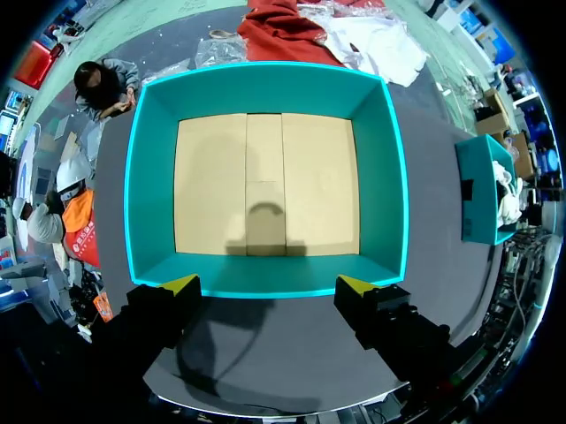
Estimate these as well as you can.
Next: the spot at pixel (159, 177) or the spot at pixel (115, 239), which is closer to the camera?
=> spot at pixel (159, 177)
Next: the spot at pixel (294, 208) or the spot at pixel (388, 174), which is closer to the camera?
=> spot at pixel (388, 174)
Next: the spot at pixel (371, 198) or the spot at pixel (325, 250), which is closer to the camera?
=> spot at pixel (371, 198)
camera to the spot at pixel (225, 257) distance pls
(in meters)
=> 0.309
Distance from the spot at pixel (115, 239) to the spot at pixel (159, 177) (meters)?
=> 0.232
